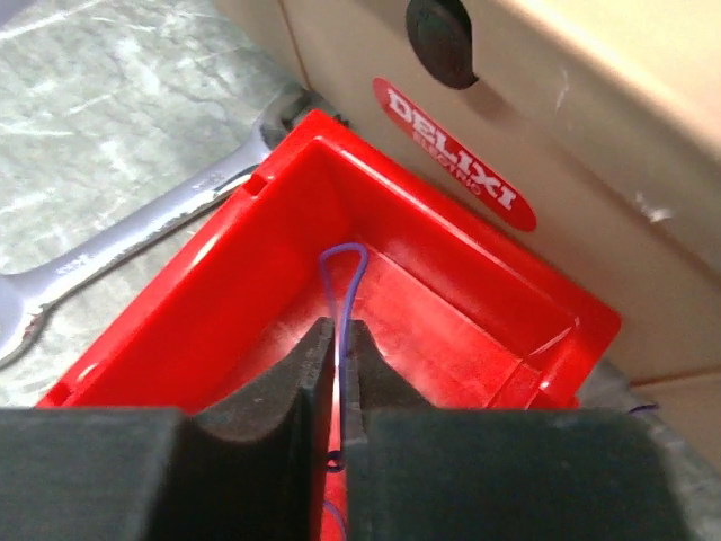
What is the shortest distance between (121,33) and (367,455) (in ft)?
1.120

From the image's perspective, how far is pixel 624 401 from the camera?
0.201m

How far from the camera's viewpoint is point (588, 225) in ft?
0.428

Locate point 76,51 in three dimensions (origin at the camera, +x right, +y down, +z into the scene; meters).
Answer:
(-0.175, -0.134, 0.296)

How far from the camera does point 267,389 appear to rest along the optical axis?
0.292 ft

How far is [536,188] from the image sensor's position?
139 mm

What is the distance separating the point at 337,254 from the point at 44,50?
0.238 m

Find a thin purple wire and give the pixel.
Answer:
(343, 264)

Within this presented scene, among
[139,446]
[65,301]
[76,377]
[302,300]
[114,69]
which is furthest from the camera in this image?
[114,69]

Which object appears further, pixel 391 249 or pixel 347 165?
pixel 391 249

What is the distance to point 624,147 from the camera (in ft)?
0.201

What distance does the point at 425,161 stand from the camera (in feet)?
0.638

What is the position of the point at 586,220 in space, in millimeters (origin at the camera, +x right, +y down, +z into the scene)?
(60, -13, 130)

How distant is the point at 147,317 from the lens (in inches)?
6.02

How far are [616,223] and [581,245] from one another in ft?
0.072

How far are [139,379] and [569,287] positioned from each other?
142 millimetres

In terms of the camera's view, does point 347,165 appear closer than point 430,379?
Yes

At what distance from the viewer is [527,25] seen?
6.1cm
